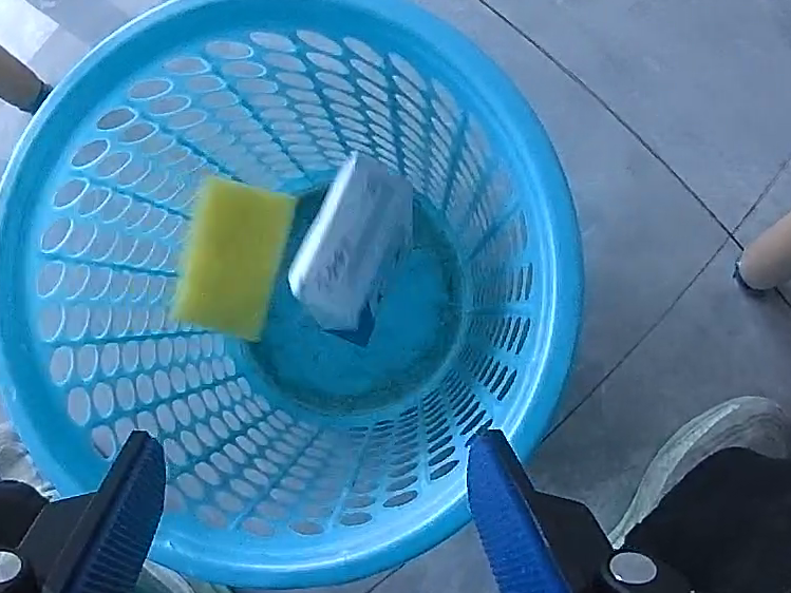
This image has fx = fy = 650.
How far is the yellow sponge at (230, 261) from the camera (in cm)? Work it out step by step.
Actual span ≈ 9.0 cm
Edge pixels: (213, 330), (251, 185)
Span in the image = √((251 − 213)² + (330 − 185)²) = 150 px
Depth = focal length × actual span ÷ span in the image = 650 × 9.0 ÷ 150 = 39.0 cm
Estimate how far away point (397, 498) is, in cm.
27.3
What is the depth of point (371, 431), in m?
0.433
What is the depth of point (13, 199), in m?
0.289
